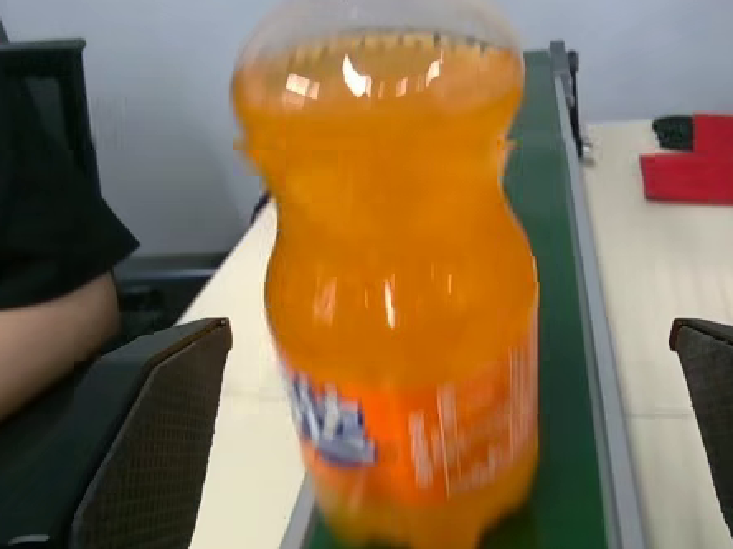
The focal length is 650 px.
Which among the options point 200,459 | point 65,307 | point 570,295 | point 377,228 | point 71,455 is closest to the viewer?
point 71,455

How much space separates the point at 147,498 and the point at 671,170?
0.496 meters

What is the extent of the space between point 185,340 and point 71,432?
0.080 ft

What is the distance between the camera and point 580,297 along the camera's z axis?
0.817 feet

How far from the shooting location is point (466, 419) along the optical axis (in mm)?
142

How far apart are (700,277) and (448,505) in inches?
11.38

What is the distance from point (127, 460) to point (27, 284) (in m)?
0.472

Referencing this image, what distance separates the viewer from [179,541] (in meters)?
0.077

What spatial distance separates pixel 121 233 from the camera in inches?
22.24

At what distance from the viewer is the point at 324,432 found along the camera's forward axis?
15.1 cm

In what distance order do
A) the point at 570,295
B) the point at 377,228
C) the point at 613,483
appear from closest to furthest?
the point at 377,228 → the point at 613,483 → the point at 570,295

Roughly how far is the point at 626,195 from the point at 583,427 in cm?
32.7

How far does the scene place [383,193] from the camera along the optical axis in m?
0.127

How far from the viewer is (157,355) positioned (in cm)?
7.9

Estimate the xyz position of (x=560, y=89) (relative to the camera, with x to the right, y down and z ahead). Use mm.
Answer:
(148, -141, 495)

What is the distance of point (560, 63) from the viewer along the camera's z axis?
531 mm

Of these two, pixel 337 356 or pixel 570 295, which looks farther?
pixel 570 295

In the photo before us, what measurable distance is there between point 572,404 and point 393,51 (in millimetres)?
126

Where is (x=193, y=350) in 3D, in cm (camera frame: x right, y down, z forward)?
(-2.3, 1.0, 8.8)

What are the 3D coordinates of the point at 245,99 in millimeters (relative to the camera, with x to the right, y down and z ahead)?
(-24, -35, 132)

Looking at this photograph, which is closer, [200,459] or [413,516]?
[200,459]

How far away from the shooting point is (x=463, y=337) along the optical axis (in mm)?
135

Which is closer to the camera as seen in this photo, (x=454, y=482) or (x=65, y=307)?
(x=454, y=482)
